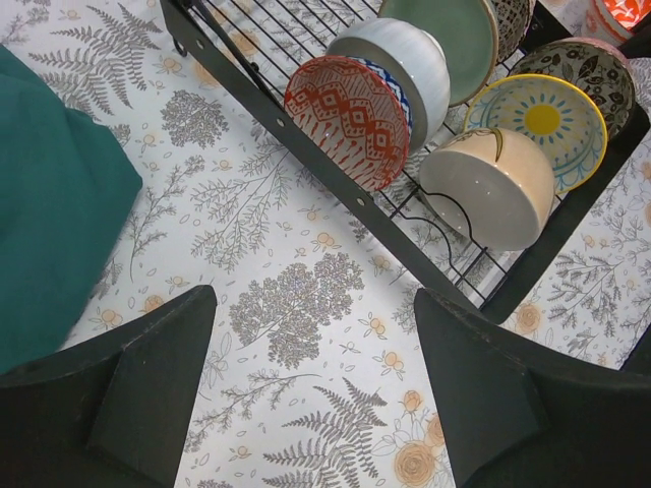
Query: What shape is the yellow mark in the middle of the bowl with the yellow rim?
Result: A round disc
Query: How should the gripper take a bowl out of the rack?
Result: Grip it gently by the rim and lift it clear of the wires without knocking the neighbouring bowls.
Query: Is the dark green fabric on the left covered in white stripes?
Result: No, the dark green fabric is plain, with no stripes.
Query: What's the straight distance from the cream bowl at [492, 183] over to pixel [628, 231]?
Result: 0.27 m.
